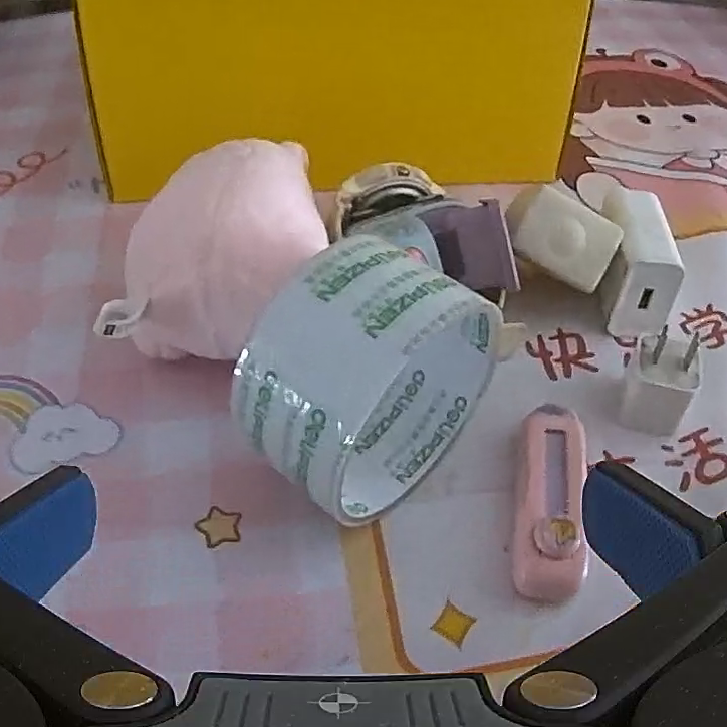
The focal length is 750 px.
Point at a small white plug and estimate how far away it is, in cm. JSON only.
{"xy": [661, 385], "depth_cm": 25.9}
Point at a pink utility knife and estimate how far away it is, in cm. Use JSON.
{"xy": [551, 507], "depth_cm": 23.3}
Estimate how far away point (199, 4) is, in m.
0.309
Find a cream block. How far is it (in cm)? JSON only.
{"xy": [566, 224], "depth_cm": 28.8}
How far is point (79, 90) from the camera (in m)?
0.472
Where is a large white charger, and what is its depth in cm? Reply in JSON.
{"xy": [642, 267], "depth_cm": 28.6}
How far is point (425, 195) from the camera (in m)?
0.325
